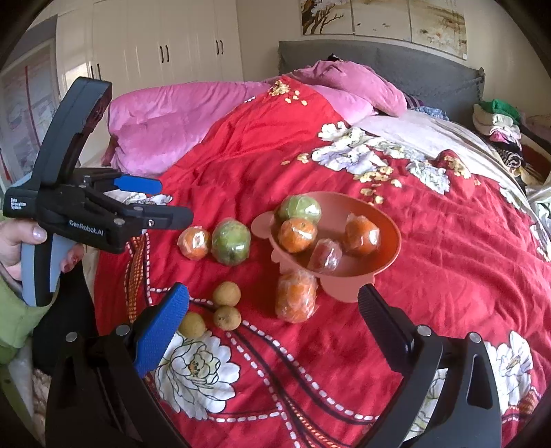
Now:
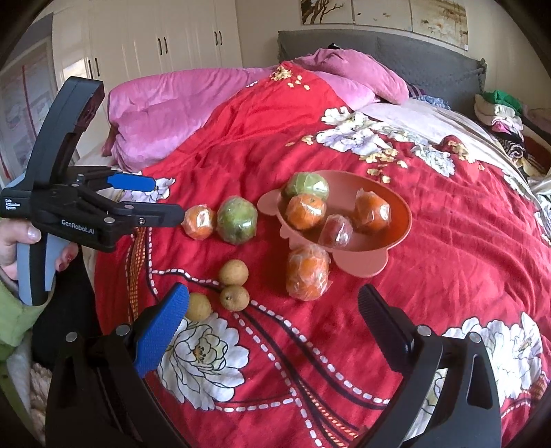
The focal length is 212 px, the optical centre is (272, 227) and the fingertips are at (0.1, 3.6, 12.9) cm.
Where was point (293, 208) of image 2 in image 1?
[284, 233]
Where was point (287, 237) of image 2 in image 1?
[278, 262]
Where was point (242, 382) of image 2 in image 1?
[233, 395]
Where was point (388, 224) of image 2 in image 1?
[378, 248]
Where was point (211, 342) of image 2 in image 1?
[205, 358]
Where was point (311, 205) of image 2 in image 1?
[302, 229]
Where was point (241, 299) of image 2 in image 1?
[234, 319]
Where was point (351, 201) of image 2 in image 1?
[342, 224]
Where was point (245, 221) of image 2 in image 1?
[238, 244]
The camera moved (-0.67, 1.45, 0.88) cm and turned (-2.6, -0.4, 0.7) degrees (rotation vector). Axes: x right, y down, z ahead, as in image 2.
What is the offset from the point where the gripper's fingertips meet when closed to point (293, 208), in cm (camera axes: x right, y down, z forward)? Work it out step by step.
In image 1: (284, 233)
Lens distortion: small
Without the rotation = (284, 233) rotated by (2.6, 0.4, -0.7) degrees = (285, 223)
Parallax in y = 223 − 208 = 15 px
Pixels from centre = 223 − 227 = -4 px
Depth = (focal length × move down − pixels from centre × move ahead) ÷ parallax = (212 × 1.45 − (-4) × 0.88) ÷ 15 = (307.4 − (-3.52)) ÷ 15 = 310.92 ÷ 15 = 20.7 cm
Right of the camera = (x − centre x) × depth ÷ focal length = (293 − 272) × 20.7 ÷ 212 = 2.1 cm
Down from the camera = (y − centre y) × depth ÷ focal length = (208 − 227) × 20.7 ÷ 212 = -1.9 cm
From the fingertips = (right, down, depth) − fingertips = (2.1, -1.9, 20.7) − (0.1, 3.6, 12.9) = (2.0, -5.5, 7.8) cm
Is that point where the fingertips would close? no
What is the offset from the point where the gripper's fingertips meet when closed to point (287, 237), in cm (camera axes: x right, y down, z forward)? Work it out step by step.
In image 1: (278, 262)
Lens distortion: small
Without the rotation = (278, 262) rotated by (2.6, 0.4, -0.7) degrees = (280, 252)
Parallax in y = 252 − 237 = 15 px
Pixels from centre = 252 − 227 = 25 px
Depth = (focal length × move down − pixels from centre × move ahead) ÷ parallax = (212 × 1.45 − 25 × 0.88) ÷ 15 = (307.4 − 22) ÷ 15 = 285.4 ÷ 15 = 19.0 cm
Right of the camera = (x − centre x) × depth ÷ focal length = (287 − 272) × 19.0 ÷ 212 = 1.3 cm
Down from the camera = (y − centre y) × depth ÷ focal length = (237 − 227) × 19.0 ÷ 212 = 0.9 cm
From the fingertips = (right, down, depth) − fingertips = (1.3, 0.9, 19.0) − (0.1, 3.6, 12.9) = (1.2, -2.7, 6.1) cm
Is that point where the fingertips would close? no
